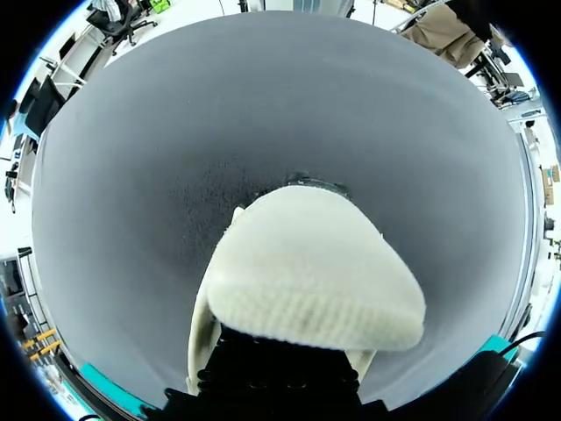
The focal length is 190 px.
In this image, the depth of pixel (371, 199) is roughly 13.6 centimetres.
Judging by eye, pixel (187, 233) is 13.5 centimetres from the camera.
A string stretched from pixel (184, 299) to pixel (371, 199) would measure 17.9 centimetres.
Along the camera's viewing axis, pixel (184, 299) is 13.5 centimetres out.
The distance from the camera to pixel (386, 212) is 13.6 centimetres.
Pixel (147, 267) and pixel (188, 239) are 5.6 centimetres apart.
A straight line from pixel (386, 212) to pixel (187, 233) would be 16.3 centimetres long.
